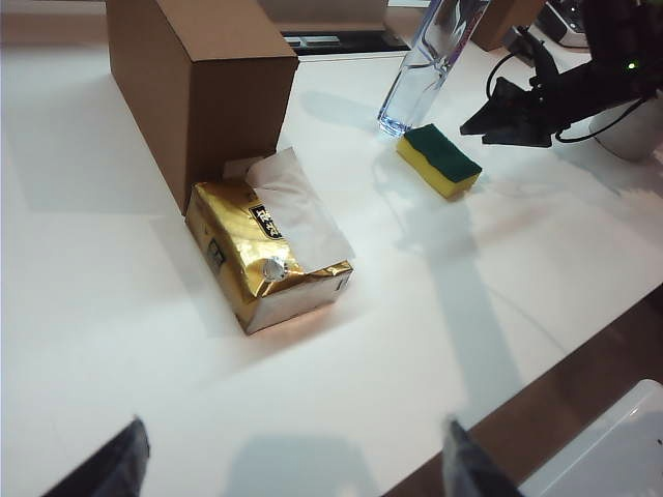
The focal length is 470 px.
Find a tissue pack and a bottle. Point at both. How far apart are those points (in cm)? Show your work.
Tissue pack: pixel (265, 285), depth ≈ 38.2 cm
Bottle: pixel (450, 21), depth ≈ 55.0 cm
Difference in the image plane ≈ 35.0 cm
Depth difference = 55.0 - 38.2 = 16.8 cm
Total distance = sqrt(difference in the image plane^2 + depth difference^2) = sqrt(35.0^2 + 16.8^2) = 38.8 cm
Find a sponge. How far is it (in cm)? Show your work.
Position in the image: (445, 168)
Edge pixels: (407, 132), (468, 188)
Apparent span = sqrt((468 - 407)^2 + (188 - 132)^2) = 83 px
Real span ≈ 11.2 cm
Distance = focal length * real span / apparent span = 470 * 11.2 / 83 = 63.4 cm
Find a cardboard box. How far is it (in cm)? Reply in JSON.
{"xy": [203, 67], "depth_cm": 34.9}
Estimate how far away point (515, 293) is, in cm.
55.5
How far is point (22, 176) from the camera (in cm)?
43.7
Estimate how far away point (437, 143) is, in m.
0.65
